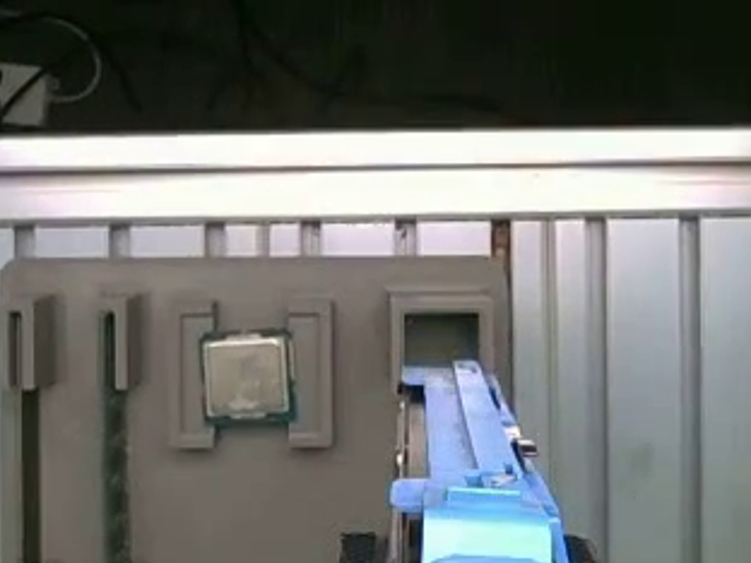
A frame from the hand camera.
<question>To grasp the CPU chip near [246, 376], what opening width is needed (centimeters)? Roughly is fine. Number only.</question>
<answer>3</answer>
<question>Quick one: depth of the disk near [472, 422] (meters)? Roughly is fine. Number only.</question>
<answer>0.19</answer>
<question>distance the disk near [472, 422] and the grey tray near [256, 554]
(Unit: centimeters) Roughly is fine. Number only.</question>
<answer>23</answer>
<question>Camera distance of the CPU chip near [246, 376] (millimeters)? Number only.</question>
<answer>374</answer>
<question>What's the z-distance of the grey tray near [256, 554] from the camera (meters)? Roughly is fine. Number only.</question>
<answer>0.39</answer>
